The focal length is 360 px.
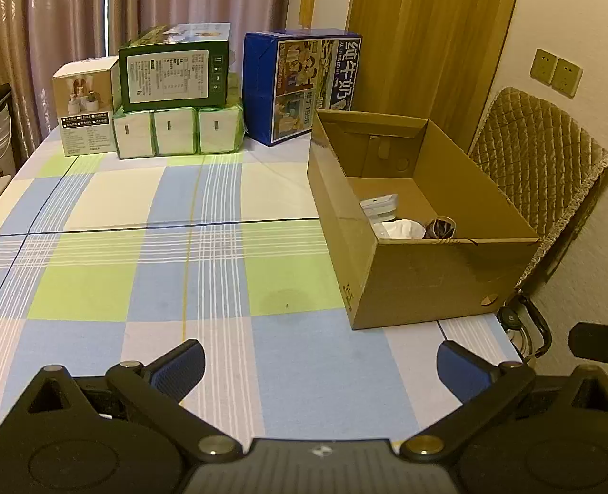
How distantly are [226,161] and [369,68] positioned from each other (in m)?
0.474

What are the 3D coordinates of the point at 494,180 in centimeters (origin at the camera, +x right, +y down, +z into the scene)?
(53.7, -19.4, 89.3)

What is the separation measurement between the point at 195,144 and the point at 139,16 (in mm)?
1117

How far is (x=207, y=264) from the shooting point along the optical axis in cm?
45.2

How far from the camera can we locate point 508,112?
2.678 ft

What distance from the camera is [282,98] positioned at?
0.656 m

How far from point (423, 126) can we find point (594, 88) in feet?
1.659

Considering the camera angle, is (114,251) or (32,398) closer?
(32,398)

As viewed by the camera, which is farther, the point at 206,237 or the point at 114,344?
the point at 206,237

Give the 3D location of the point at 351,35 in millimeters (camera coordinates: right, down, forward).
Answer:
(102, -482, 703)

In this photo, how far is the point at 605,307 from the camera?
2.021 ft

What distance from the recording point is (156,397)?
75 millimetres

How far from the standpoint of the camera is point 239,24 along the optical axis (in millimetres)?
1379

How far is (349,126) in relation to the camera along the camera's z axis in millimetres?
572

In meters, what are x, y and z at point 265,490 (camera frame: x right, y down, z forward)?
(-0.007, 0.039, 0.047)

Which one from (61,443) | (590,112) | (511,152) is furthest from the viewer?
(511,152)

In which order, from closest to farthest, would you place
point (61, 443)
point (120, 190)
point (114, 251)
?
1. point (61, 443)
2. point (114, 251)
3. point (120, 190)

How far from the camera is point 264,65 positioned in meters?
0.608

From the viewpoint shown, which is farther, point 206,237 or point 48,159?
point 48,159

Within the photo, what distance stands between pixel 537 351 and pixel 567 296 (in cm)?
31.9

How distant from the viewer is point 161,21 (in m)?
1.245

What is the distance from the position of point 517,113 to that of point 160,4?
4.750 feet

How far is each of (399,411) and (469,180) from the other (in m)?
0.347
